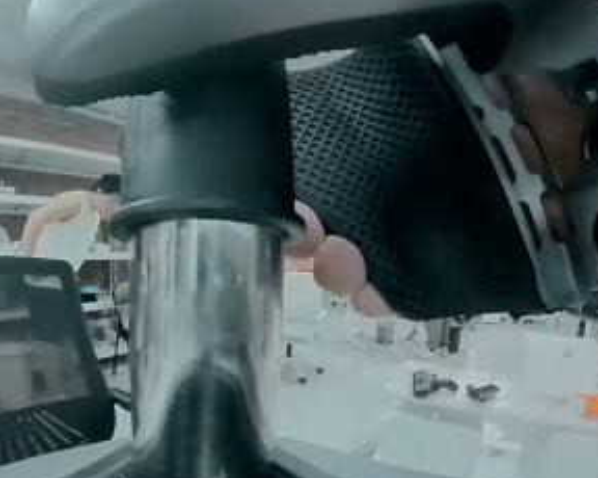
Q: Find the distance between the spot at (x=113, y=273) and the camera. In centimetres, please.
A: 286.4 cm
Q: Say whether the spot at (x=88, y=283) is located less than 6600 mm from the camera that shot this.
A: yes
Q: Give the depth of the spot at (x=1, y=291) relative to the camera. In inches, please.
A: 18.2 in
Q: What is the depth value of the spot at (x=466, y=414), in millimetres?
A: 1269 mm
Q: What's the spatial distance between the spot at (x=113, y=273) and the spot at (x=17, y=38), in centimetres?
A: 248.8 cm
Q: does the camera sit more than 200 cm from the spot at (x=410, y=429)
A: no
